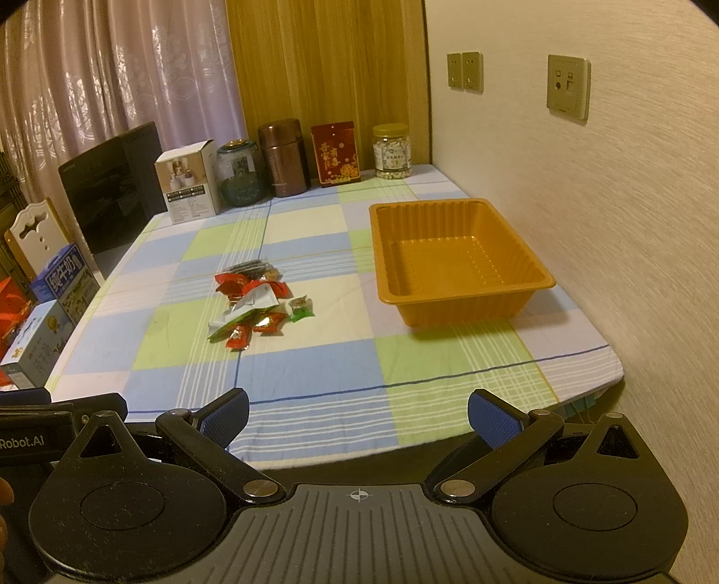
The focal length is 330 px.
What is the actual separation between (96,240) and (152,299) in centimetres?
74.4

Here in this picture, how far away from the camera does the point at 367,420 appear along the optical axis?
0.323 meters

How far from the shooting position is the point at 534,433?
0.074 metres

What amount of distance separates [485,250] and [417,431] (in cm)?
34.5

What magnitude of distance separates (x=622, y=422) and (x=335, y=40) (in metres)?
0.940

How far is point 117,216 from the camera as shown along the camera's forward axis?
2.964 ft

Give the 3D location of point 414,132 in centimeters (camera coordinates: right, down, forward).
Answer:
(16.2, -50.7, 84.7)

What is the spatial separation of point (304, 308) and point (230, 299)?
0.124 m

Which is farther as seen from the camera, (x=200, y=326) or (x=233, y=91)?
(x=233, y=91)

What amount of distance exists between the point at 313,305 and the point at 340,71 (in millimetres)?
659

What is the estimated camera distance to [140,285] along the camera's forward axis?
1.899ft

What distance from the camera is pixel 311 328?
0.437m

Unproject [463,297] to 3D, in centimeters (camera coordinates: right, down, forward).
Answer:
(11.6, -1.6, 35.3)

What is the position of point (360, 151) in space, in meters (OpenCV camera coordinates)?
(0.009, -0.447, 0.864)

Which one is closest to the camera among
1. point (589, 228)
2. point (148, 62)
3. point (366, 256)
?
point (589, 228)

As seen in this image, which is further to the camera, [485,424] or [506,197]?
[506,197]

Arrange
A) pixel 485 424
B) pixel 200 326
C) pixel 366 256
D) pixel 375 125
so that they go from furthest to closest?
pixel 375 125 → pixel 366 256 → pixel 200 326 → pixel 485 424

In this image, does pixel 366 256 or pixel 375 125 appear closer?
pixel 366 256

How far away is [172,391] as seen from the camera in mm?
371

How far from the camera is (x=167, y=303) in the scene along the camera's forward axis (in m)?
0.518

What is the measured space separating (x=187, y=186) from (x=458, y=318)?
71.5 cm

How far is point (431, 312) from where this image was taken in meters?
0.385

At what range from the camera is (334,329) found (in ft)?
1.412
